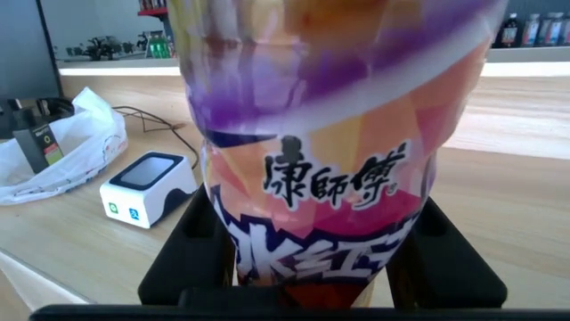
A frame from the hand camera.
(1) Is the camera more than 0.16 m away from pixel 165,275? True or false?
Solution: False
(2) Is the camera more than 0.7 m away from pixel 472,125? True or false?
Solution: False
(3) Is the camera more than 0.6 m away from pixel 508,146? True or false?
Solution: False
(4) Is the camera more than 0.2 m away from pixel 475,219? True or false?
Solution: True
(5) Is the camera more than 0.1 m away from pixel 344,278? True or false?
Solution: False
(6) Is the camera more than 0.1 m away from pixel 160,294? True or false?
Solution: False
